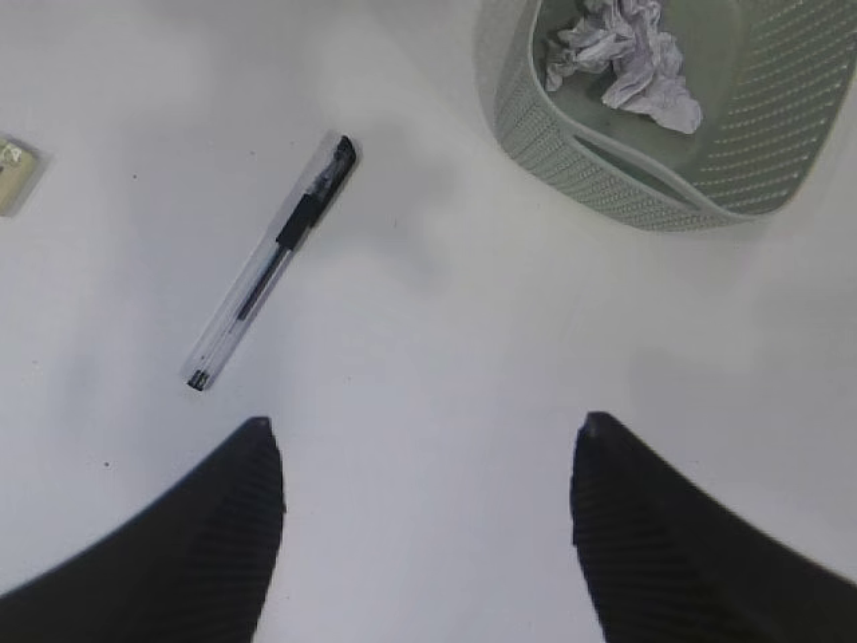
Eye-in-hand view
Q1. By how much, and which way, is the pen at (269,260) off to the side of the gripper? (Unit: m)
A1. 0.076 to the left

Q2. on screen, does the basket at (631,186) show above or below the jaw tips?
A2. above

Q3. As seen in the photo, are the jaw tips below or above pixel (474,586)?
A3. above

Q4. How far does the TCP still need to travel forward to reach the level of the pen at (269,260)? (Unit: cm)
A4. 21.9

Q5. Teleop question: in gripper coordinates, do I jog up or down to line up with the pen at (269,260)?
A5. down

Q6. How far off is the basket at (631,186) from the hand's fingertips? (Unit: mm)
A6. 225

